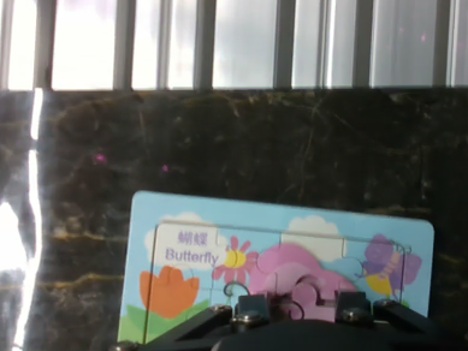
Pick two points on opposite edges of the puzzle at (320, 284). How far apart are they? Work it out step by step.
Actual size: about 14.7 cm
Edges: (126, 265), (428, 295)
Size in the image = sqrt((428 - 126)^2 + (295 - 265)^2) = 303 px
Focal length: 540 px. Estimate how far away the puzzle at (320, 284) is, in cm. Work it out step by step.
Depth = focal length * actual size / size in the image = 540 * 14.7 / 303 = 26.2 cm
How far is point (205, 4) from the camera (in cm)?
27.3
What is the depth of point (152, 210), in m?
0.27
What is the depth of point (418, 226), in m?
0.27
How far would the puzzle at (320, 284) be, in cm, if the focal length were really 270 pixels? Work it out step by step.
Depth = focal length * actual size / size in the image = 270 * 14.7 / 303 = 13.1 cm
